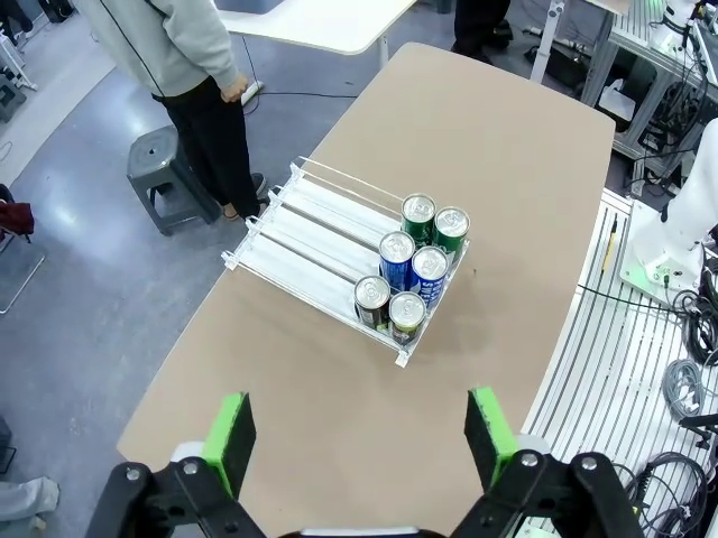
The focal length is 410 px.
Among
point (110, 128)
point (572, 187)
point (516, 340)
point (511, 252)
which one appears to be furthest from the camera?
point (110, 128)

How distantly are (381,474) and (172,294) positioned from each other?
1.47m

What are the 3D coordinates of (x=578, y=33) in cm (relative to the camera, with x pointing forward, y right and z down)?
(231.6, 163.0, -178.8)

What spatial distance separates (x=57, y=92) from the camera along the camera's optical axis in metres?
2.60

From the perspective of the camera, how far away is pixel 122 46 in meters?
0.83

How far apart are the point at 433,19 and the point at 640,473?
2.88 m

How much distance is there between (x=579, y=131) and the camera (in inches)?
32.16

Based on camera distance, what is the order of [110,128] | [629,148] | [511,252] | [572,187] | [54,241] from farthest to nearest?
1. [110,128]
2. [54,241]
3. [629,148]
4. [572,187]
5. [511,252]

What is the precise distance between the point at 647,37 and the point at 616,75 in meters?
0.59

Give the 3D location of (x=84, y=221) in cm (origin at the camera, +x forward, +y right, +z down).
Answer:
(194.7, -158.9, -29.8)

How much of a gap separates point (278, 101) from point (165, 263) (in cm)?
112.4

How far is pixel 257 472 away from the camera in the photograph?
0.59 metres

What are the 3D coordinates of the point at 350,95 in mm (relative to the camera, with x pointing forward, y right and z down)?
(2158, -51, -1011)

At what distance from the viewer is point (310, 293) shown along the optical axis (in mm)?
700

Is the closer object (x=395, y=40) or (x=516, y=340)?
(x=516, y=340)

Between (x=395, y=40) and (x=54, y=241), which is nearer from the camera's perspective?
(x=54, y=241)

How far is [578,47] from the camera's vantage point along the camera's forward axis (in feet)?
7.10

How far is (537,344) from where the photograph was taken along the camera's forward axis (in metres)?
0.64

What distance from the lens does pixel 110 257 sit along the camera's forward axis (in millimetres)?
1829

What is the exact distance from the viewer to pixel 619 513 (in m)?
0.07

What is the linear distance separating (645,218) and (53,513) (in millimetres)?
2598

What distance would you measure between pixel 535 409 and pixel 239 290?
0.62 m

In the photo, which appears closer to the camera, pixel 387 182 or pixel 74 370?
pixel 387 182
